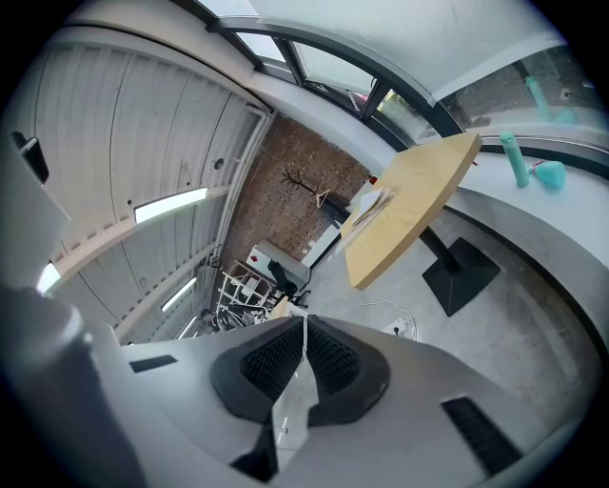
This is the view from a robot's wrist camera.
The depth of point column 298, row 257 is 405.7 centimeters.
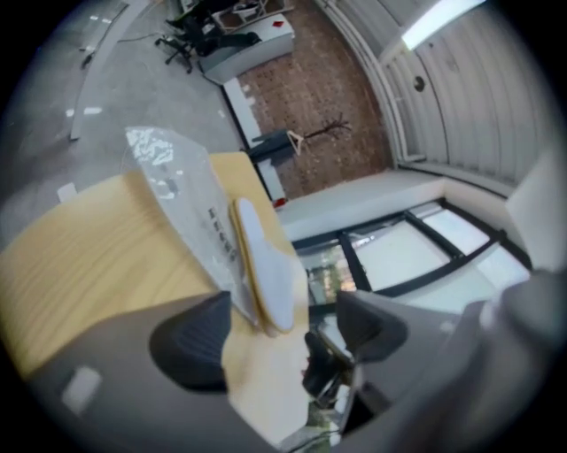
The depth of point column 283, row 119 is 208.5 centimeters.
